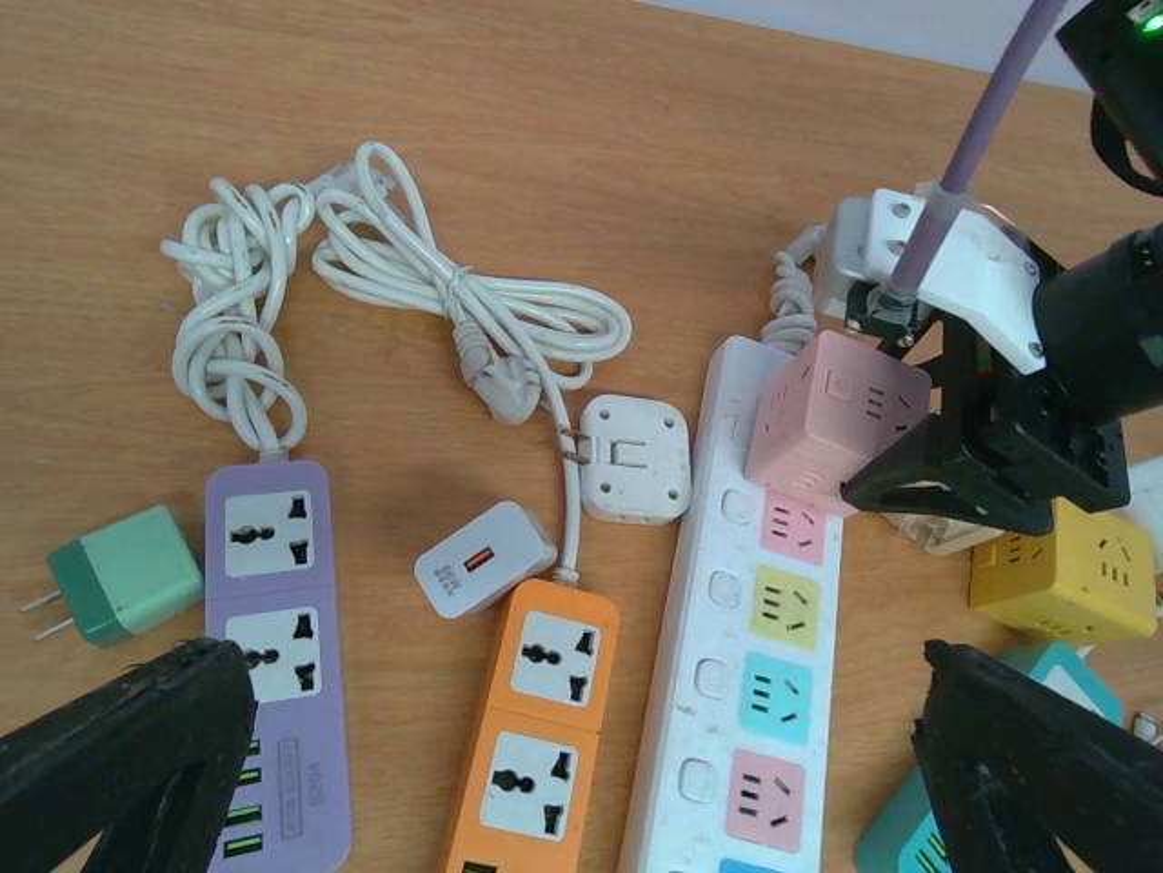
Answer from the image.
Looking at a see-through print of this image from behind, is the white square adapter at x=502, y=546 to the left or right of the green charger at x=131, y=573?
left
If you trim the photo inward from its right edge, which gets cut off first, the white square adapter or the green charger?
the white square adapter
